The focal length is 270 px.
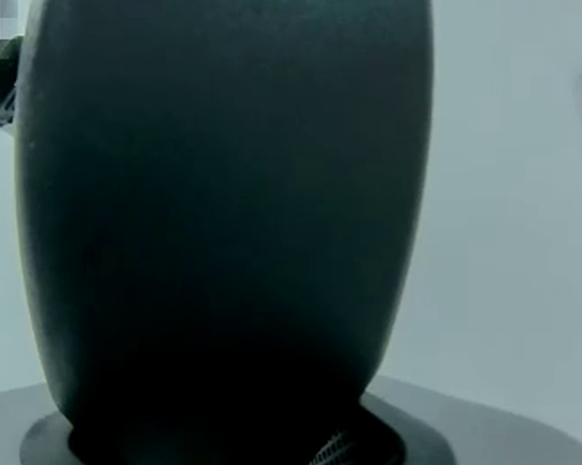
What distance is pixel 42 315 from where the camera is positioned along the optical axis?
38mm

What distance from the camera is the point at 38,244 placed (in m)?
0.04

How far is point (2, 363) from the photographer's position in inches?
10.23

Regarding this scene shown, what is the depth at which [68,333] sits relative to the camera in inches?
1.52

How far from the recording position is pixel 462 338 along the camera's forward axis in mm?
304

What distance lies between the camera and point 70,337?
3.9 cm
